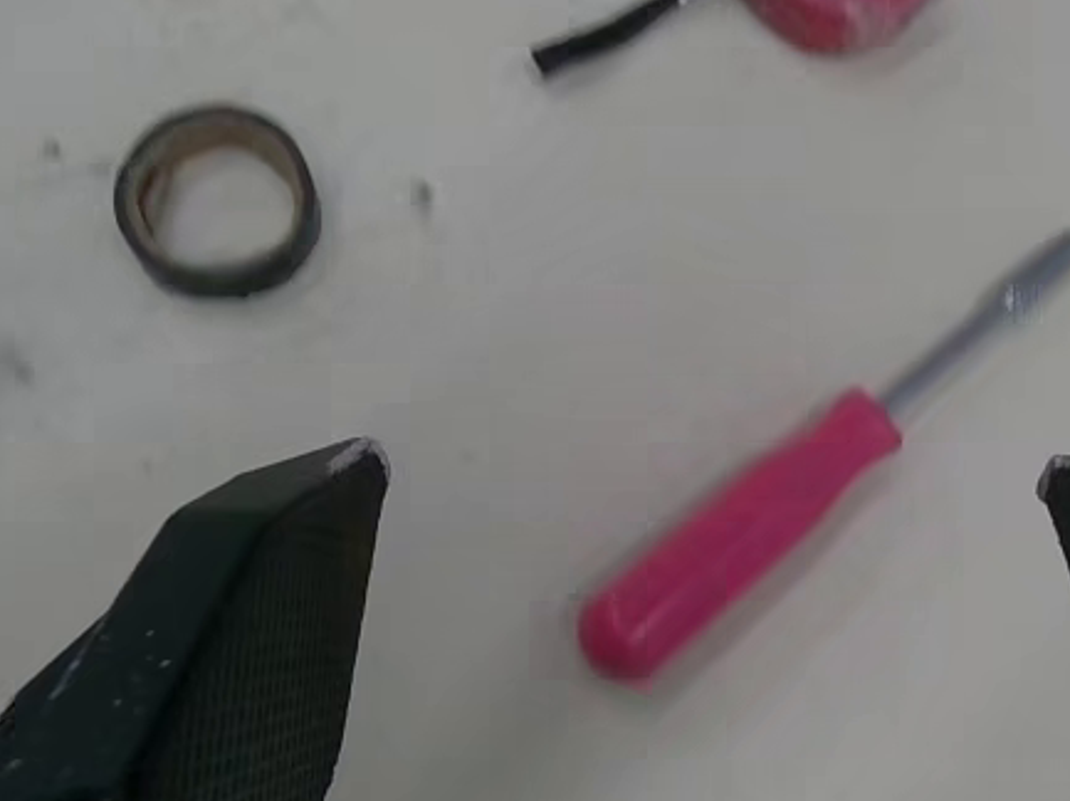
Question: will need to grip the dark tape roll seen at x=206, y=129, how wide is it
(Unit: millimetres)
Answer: 40 mm

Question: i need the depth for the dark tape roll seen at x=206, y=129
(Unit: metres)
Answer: 0.212 m

